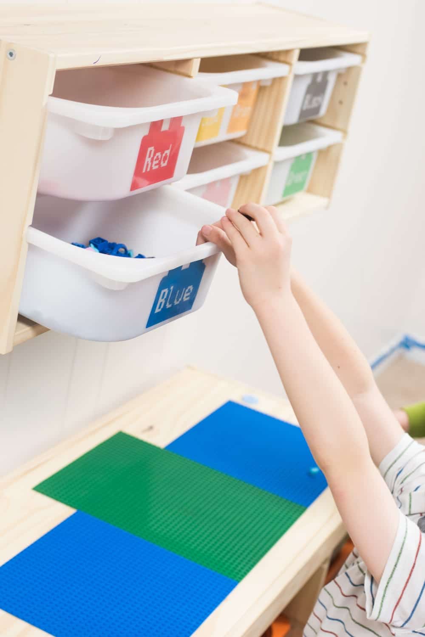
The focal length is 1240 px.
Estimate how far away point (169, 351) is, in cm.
154.0
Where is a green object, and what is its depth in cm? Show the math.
Location: (174, 503)
Edges: (63, 468), (279, 537)
Size in pixels = √((279 − 63)² + (537 − 468)²) = 227 px
Real size ≈ 23.0 cm
Depth = focal length × real size / size in pixels = 1240 × 23.0 / 227 = 125.6 cm
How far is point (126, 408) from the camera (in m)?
1.440
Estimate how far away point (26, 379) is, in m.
1.247
